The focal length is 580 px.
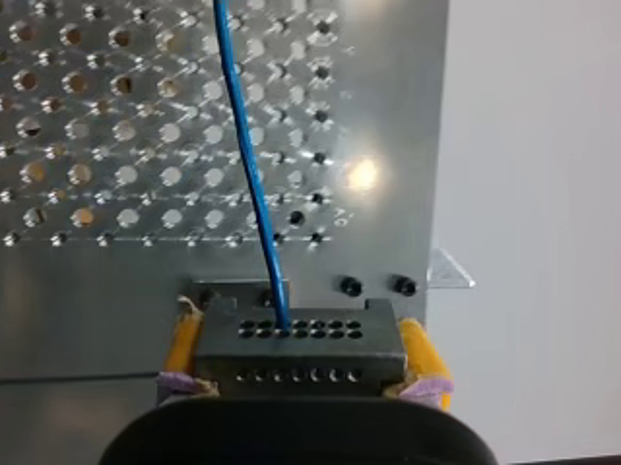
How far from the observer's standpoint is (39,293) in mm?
267

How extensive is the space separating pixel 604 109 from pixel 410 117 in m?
0.13

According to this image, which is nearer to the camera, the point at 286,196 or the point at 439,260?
the point at 286,196

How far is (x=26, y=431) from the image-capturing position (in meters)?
0.28

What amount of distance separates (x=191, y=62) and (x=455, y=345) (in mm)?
219

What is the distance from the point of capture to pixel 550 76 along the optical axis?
33.2 cm

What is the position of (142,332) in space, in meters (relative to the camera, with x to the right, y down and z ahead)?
(-0.082, 0.049, 0.280)

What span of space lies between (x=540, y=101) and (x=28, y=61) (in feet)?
0.86

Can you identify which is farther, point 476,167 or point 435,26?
point 476,167

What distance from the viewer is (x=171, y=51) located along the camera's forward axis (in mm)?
261

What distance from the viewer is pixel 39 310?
0.27 meters

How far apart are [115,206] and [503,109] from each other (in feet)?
0.70

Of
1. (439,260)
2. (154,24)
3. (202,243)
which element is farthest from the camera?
(439,260)

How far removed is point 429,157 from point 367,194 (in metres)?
0.04

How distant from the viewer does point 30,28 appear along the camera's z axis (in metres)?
0.25

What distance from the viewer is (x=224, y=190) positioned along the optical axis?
276 millimetres

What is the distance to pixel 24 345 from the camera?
0.886 feet

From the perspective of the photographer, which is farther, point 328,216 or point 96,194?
point 328,216

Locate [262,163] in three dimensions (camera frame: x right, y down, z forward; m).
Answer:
(-0.023, -0.033, 0.279)

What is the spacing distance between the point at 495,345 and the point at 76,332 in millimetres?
239

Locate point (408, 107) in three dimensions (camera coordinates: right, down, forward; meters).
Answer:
(0.048, -0.061, 0.290)

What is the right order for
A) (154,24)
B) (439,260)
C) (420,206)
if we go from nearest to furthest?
(154,24) → (420,206) → (439,260)

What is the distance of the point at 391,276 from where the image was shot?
30.3 centimetres
